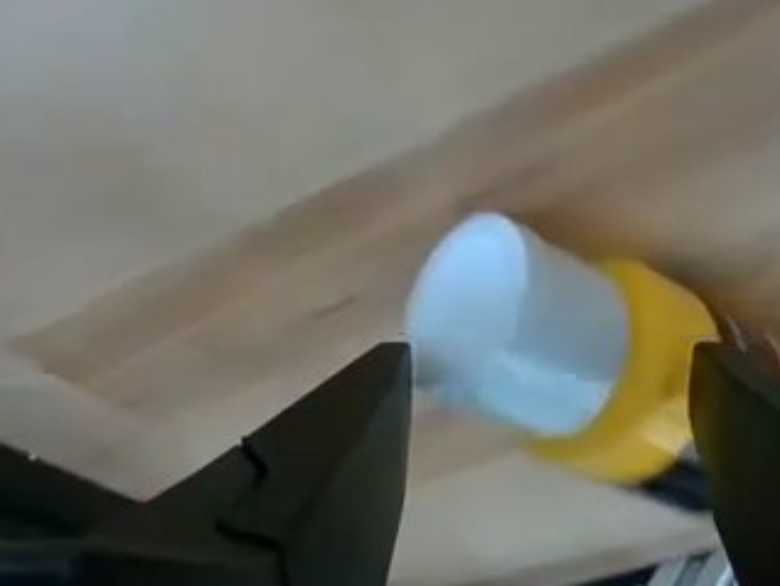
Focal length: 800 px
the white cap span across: 1.3 in.
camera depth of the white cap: 4.1 in.
